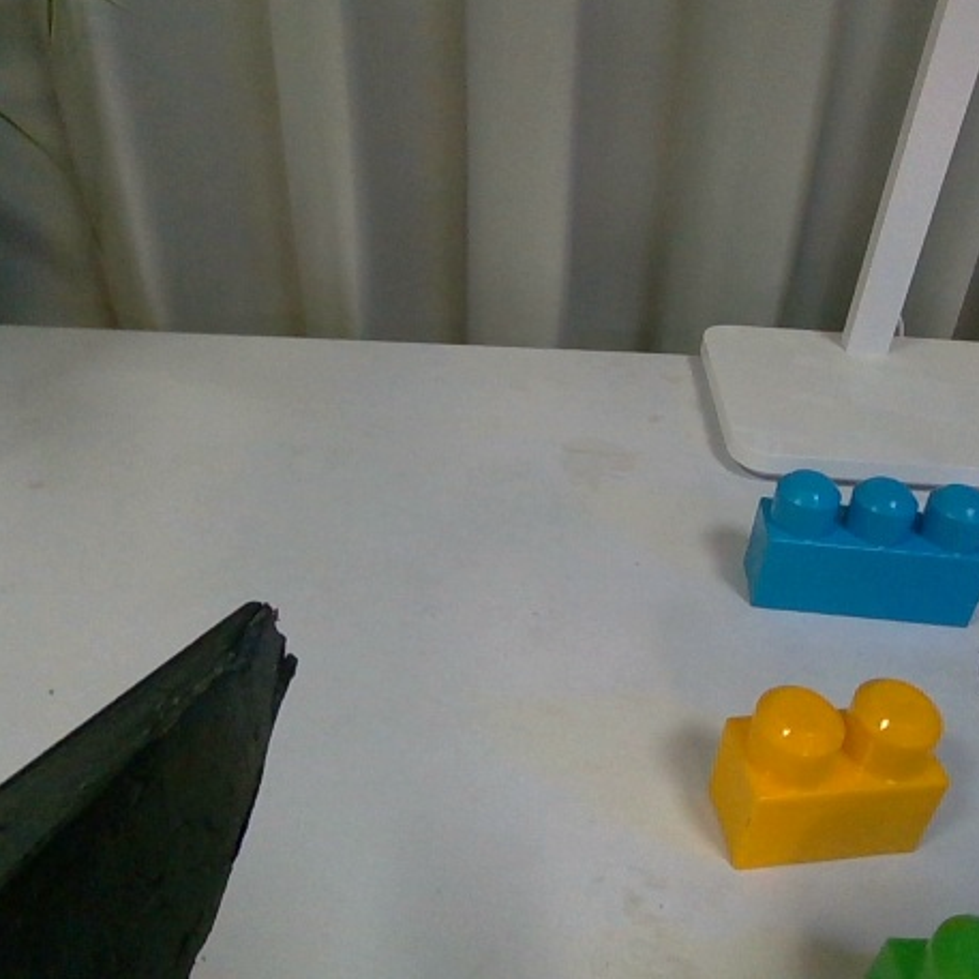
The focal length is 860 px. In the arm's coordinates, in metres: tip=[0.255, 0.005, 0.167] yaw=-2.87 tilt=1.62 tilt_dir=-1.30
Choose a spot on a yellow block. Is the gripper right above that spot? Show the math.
Yellow block: pixel (830, 770)
Where the gripper would land: below the image
Error right in the image ≈ 0.078 m
Error up in the image ≈ 0.102 m
Image right, in the arm's axes = (cos(yaw), sin(yaw)) = (cos(-2.87), sin(-2.87)) = (-0.963, -0.268)
Image up, in the arm's axes = (-sin(yaw), cos(yaw)) = (0.268, -0.963)
Move = error right · image right + error up · image up = 0.078 · (-0.963, -0.268) + 0.102 · (0.268, -0.963) = (-0.048, -0.119) m
Target = tip + move = (0.255, 0.005) + (-0.048, -0.119) = (0.207, -0.114) m
Length of the move = √((-0.048)² + (-0.119)²) = 0.128 m
Lined up (within 0.02 m)? 0.128 ≥ 0.02, so no
